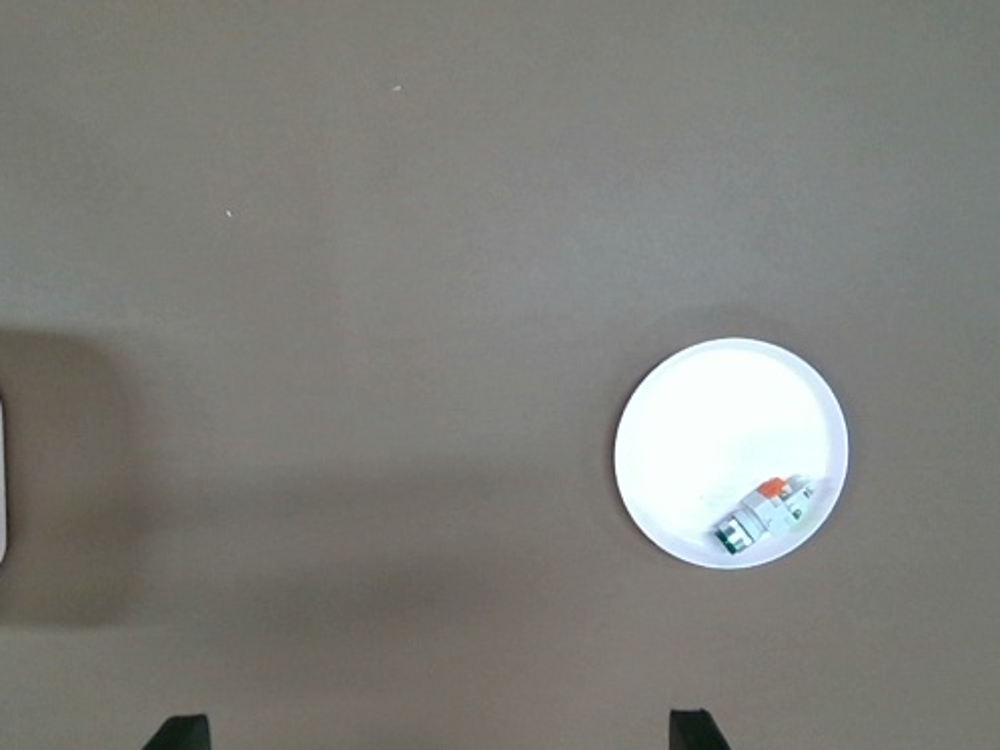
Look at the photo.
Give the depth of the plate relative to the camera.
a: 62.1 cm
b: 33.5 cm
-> a
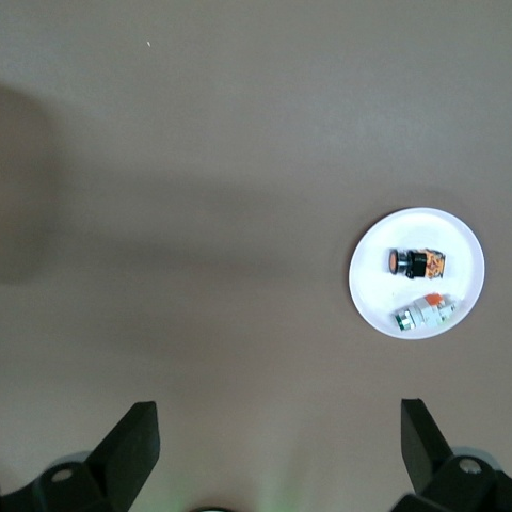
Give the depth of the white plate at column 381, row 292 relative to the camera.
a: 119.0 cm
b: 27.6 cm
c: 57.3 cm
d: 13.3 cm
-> c
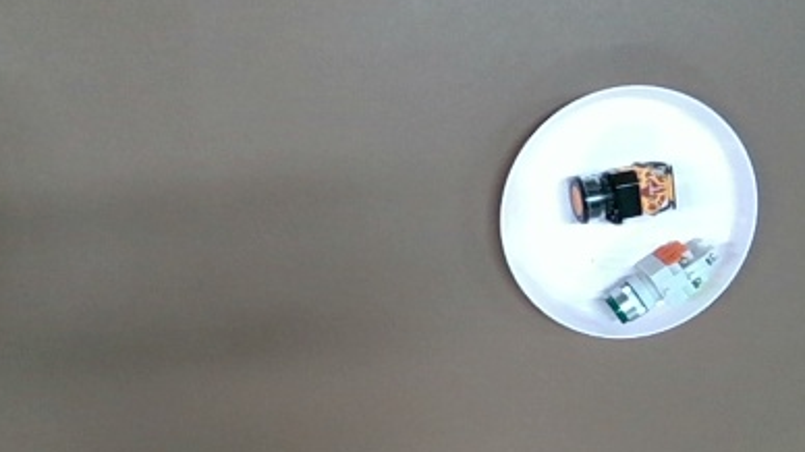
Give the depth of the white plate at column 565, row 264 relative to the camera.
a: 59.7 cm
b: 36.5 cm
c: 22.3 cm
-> a
